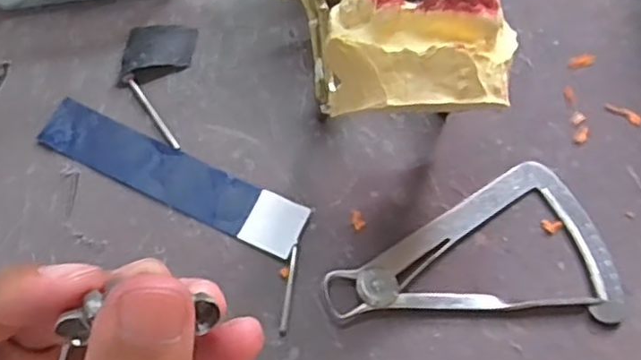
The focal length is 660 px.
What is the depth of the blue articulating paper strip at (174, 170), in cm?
24.1
